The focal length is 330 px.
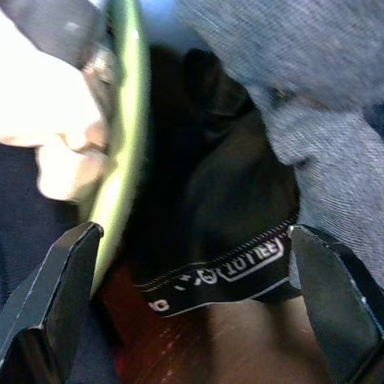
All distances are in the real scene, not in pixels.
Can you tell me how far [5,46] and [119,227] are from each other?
0.268 feet

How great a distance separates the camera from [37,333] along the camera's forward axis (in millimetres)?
64

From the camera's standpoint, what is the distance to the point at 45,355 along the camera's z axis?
0.07m

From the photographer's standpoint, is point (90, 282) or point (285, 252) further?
point (285, 252)

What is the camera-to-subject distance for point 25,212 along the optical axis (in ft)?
0.45

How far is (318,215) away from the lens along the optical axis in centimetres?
12.0

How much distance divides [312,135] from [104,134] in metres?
0.08

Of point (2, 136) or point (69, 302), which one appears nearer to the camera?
point (69, 302)

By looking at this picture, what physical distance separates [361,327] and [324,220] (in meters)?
0.05

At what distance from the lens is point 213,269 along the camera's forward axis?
197 millimetres

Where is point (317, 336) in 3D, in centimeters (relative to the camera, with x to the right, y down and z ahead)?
(3.6, 4.1, 9.5)

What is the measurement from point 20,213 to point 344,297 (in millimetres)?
125

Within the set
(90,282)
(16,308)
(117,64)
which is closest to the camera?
(16,308)

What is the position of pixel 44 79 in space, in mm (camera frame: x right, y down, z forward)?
(-52, -40, 112)

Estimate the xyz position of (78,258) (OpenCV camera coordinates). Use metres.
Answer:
(-0.030, 0.018, 0.086)

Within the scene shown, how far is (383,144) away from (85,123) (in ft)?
0.34

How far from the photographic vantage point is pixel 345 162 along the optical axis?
11.0cm

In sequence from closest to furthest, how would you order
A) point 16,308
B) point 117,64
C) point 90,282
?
point 16,308
point 90,282
point 117,64

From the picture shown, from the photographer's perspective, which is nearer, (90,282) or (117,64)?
(90,282)

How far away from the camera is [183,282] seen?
20.9cm

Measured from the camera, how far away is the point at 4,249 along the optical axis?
0.14 meters

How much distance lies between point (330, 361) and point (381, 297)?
2.4 cm

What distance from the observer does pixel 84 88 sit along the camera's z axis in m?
0.12
